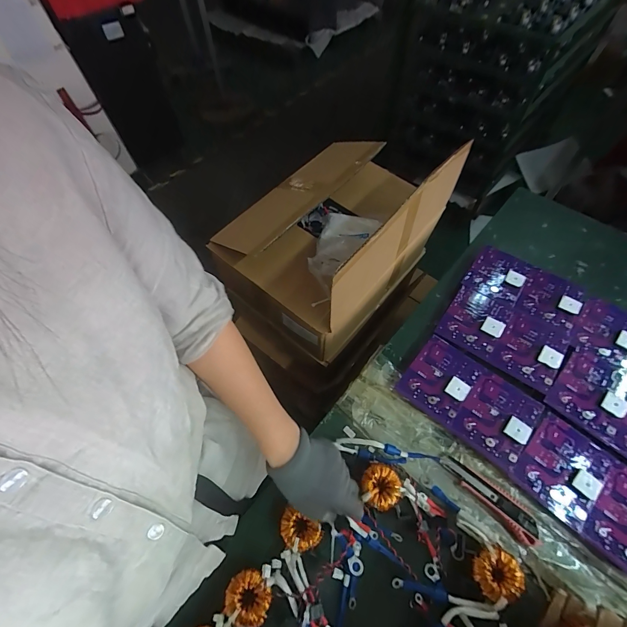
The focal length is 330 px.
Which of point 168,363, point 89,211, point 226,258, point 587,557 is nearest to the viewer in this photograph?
point 89,211

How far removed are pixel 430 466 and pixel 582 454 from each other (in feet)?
0.712

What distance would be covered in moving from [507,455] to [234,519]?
40.9 centimetres

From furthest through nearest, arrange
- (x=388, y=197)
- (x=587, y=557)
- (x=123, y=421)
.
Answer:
(x=388, y=197) > (x=587, y=557) > (x=123, y=421)

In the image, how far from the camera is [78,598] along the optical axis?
0.219m

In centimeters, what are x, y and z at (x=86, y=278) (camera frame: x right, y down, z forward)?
(-14.9, -2.3, 21.6)

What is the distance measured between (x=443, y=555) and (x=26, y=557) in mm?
479

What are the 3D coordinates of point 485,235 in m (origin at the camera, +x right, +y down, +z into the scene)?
(0.390, -0.176, 0.746)

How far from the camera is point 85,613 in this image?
0.738ft

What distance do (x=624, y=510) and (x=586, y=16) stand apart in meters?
1.639

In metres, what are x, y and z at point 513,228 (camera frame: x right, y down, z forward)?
(0.465, -0.199, 0.767)

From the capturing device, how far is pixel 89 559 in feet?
0.734

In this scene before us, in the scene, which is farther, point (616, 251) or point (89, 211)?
point (616, 251)

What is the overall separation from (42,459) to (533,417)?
0.601 m

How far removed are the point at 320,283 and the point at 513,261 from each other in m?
0.407

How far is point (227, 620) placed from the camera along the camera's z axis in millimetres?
406

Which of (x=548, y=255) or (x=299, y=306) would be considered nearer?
(x=299, y=306)

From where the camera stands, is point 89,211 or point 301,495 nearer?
point 89,211

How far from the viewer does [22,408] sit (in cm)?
18.3

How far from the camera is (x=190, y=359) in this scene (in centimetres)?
38.3

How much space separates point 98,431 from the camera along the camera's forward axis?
8.64 inches

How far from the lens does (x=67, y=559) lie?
0.209 meters

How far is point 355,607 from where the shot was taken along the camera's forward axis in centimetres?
43.1
